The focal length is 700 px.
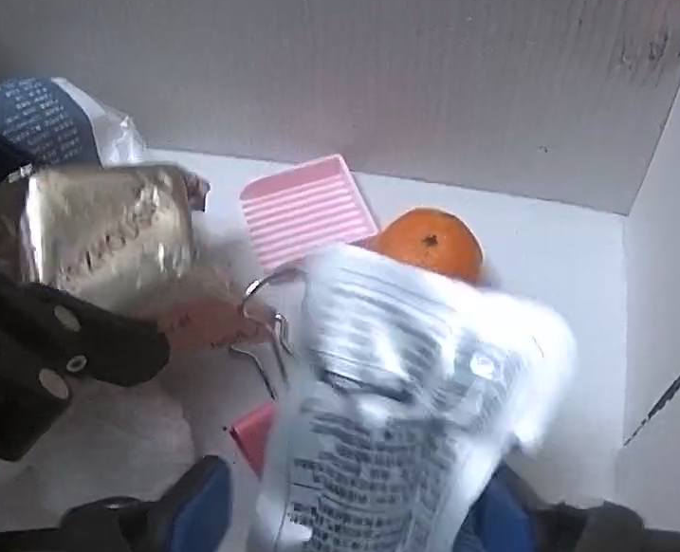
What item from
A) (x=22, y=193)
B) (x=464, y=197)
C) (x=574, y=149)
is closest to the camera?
(x=22, y=193)

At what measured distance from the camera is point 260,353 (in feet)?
0.768

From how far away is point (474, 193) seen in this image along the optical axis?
0.898 ft

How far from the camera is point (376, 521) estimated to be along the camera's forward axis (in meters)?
0.138

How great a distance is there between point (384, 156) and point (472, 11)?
7.4cm

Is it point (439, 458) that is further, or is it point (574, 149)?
point (574, 149)

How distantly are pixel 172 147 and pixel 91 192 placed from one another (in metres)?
0.110

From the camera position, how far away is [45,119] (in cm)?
20.7

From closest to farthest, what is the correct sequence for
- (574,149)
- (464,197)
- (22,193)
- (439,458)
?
1. (439,458)
2. (22,193)
3. (574,149)
4. (464,197)

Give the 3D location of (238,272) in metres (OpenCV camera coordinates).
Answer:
(-0.037, -0.001, 0.253)

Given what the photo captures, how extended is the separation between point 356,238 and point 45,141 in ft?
0.380

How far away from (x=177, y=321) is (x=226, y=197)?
0.271 ft

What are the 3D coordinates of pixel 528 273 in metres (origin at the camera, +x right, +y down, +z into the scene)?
(0.069, -0.001, 0.252)

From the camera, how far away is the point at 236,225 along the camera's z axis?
26.7cm

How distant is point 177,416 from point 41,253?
0.218 feet

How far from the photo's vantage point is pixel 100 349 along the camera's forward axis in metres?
0.164

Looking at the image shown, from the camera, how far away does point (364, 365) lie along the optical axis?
15.6 centimetres

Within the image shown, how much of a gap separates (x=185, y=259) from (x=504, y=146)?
0.418 feet

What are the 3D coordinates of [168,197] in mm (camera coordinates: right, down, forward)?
(-49, -22, 197)

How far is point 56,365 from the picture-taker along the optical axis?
141 millimetres

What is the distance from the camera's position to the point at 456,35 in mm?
222

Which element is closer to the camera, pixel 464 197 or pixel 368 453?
pixel 368 453

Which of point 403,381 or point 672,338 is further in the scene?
point 672,338
